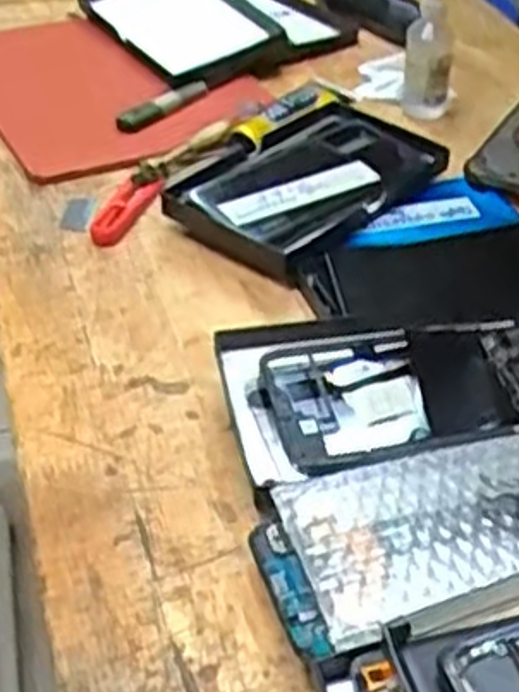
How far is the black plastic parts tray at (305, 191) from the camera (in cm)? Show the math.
Edges: (161, 207), (448, 152)
True size ~ 19.1 cm
Size in pixels = sqrt((448 - 161)**2 + (207 - 152)**2) = 292 px
Focal length ~ 1070 px
Distance from the camera = focal length * true size / size in pixels = 1070 * 19.1 / 292 = 70.0 cm
